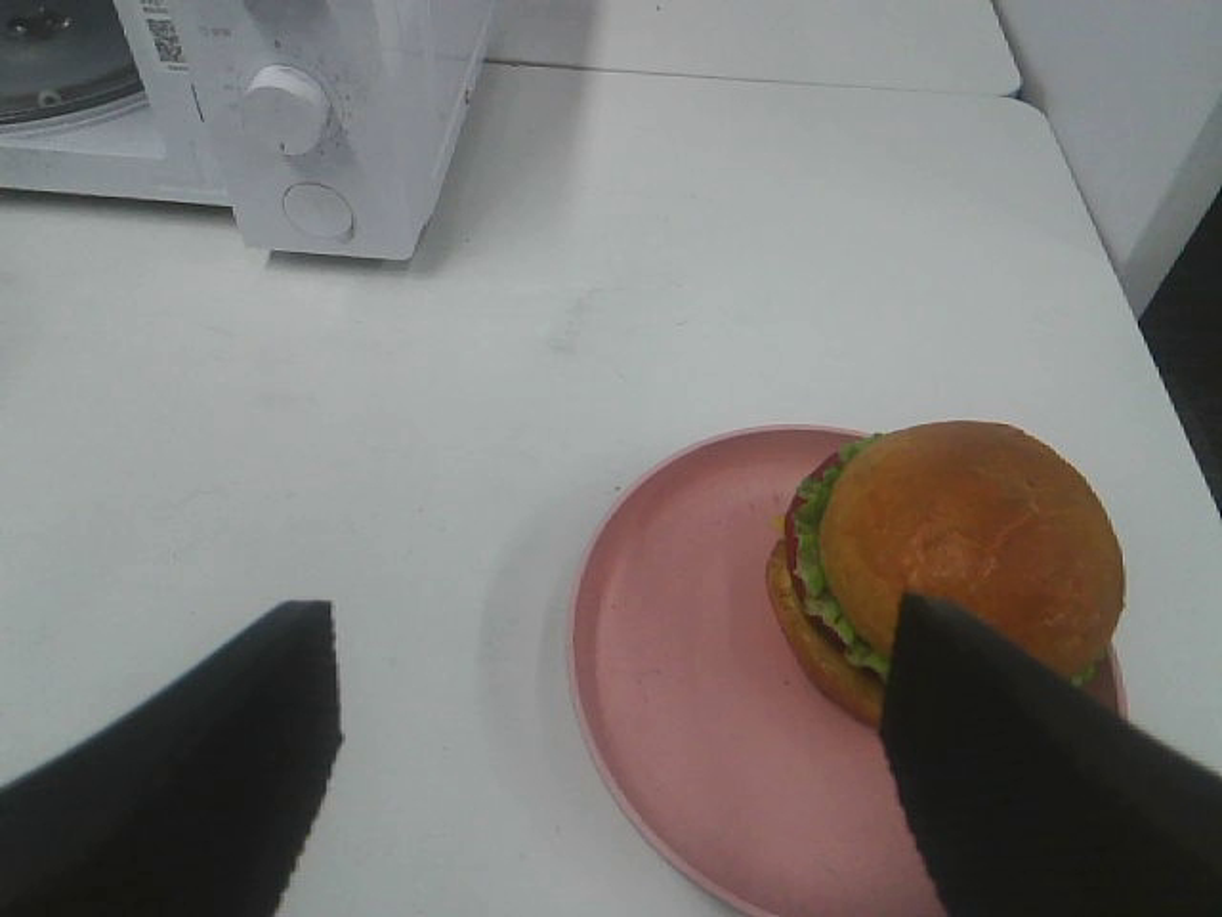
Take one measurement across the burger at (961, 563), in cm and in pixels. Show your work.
Actual size ≈ 12.0 cm
Opposite edges: (774, 601), (1115, 532)
Size in pixels = √((1115 − 774)² + (601 − 532)²) = 348 px
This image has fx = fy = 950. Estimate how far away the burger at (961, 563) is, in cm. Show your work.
Distance = focal length × actual size ÷ size in pixels = 950 × 12.0 ÷ 348 = 32.8 cm
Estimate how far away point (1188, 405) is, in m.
0.558
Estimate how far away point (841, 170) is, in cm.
62.4
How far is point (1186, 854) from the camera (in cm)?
6.6
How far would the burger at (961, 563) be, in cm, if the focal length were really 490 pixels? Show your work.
Distance = focal length × actual size ÷ size in pixels = 490 × 12.0 ÷ 348 = 16.9 cm
